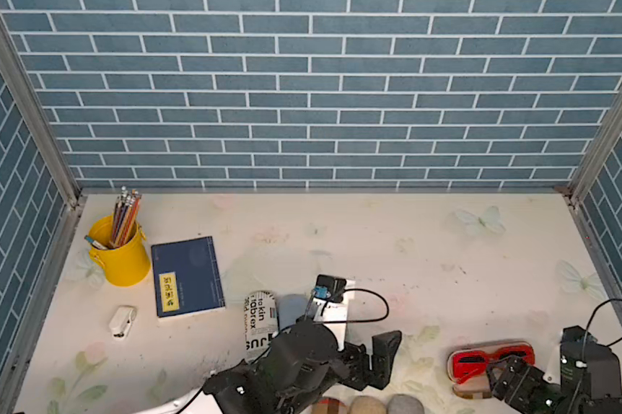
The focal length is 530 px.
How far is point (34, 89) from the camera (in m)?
1.05
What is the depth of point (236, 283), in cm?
107.2
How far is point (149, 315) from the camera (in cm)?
102.1
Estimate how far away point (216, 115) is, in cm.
110.8
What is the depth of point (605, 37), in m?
0.98
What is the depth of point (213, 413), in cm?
55.2
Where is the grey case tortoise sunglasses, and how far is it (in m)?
(405, 413), 0.868 m
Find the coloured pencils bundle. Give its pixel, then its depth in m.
(125, 210), 0.981 m
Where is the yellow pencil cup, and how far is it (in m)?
(125, 263), 1.004 m
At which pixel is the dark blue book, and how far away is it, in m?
(188, 276), 1.075 m
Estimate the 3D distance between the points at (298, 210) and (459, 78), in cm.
43.8
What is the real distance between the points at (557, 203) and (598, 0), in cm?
46.4
